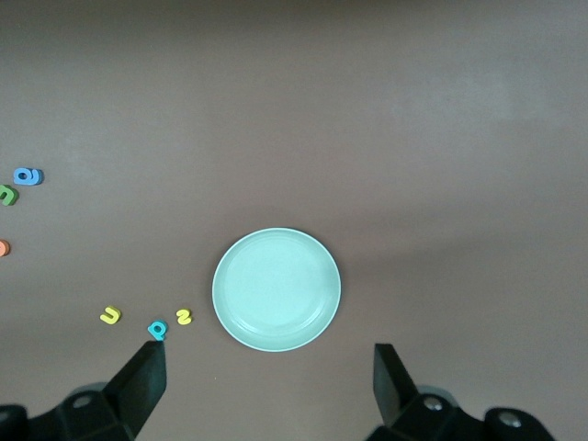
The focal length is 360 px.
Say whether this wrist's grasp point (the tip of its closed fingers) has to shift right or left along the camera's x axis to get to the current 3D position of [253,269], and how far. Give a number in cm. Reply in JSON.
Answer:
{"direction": "left", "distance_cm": 5.7}

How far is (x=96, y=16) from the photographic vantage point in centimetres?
49.2

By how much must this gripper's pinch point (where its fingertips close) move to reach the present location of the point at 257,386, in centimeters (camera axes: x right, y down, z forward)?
(-5.4, 21.6, 43.0)

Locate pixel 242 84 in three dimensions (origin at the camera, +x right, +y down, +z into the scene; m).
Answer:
(-0.080, -0.204, 0.524)

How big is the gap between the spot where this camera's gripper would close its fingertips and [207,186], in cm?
41.2

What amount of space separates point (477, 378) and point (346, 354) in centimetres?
24.9

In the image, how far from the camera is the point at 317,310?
0.577m

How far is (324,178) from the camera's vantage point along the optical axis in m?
0.556

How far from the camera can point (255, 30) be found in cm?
51.5

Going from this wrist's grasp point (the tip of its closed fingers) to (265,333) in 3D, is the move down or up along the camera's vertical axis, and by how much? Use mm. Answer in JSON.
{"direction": "down", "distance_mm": 120}

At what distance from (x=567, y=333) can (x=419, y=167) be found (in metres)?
0.420

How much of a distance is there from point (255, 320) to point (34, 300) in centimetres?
33.9

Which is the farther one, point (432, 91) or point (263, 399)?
point (263, 399)

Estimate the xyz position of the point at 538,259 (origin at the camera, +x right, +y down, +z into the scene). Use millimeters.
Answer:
(422, 66, 613)

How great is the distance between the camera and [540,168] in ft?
1.936

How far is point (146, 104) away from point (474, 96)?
0.504m

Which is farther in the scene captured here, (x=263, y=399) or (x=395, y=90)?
(x=263, y=399)

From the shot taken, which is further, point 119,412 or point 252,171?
point 252,171

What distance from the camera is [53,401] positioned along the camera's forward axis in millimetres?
562

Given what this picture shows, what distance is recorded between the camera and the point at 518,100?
57.0 centimetres

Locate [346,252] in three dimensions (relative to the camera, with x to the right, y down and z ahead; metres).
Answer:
(0.082, 0.049, 0.576)

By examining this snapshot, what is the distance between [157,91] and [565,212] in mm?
694

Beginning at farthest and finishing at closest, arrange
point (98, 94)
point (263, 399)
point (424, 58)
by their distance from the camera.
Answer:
1. point (263, 399)
2. point (424, 58)
3. point (98, 94)

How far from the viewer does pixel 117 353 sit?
0.562 metres

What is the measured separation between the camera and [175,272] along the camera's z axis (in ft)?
1.816

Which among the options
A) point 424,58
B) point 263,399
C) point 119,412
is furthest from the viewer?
point 263,399

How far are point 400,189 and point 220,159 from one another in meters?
0.286
